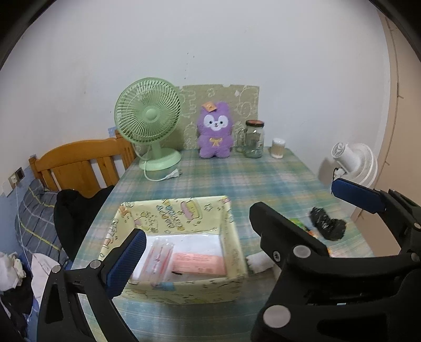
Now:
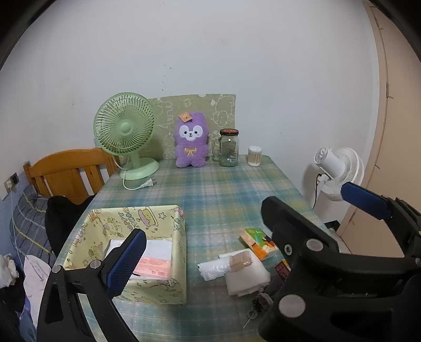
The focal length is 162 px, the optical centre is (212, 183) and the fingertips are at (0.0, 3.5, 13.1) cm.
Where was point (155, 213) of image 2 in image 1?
[200, 205]
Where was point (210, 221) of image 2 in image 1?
[247, 212]
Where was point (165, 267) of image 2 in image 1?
[213, 263]
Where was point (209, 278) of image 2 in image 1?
[259, 271]
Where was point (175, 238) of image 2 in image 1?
[233, 231]
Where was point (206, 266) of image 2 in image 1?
[254, 258]
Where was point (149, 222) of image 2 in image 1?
[192, 215]
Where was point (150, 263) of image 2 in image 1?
[194, 260]
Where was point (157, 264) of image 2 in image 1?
[203, 260]
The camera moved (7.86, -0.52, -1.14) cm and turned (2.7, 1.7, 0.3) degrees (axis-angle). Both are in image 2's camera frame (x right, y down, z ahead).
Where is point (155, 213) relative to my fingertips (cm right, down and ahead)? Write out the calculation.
In image 1: (200, 205)
Lens distortion: too large to triangulate
Depth by eye: about 28.8 cm
Right of the camera: about -10.7 cm
Down from the camera: about 5.6 cm
From the fingertips = (right, down, depth) - fingertips = (-10.7, 5.6, 28.8) - (0.0, 3.5, 13.1) = (-10.7, 2.1, 15.7) cm
Is that point where the fingertips would close? no
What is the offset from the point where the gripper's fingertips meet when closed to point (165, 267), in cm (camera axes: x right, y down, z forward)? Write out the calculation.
In image 1: (213, 263)
Lens distortion: too large to triangulate
Depth by eye: about 25.9 cm
Right of the camera: about -8.4 cm
Down from the camera: about 15.3 cm
From the fingertips = (right, down, depth) - fingertips = (-8.4, 15.3, 25.9) - (0.0, 3.5, 13.1) = (-8.4, 11.8, 12.8) cm
Is that point where the fingertips would close? no
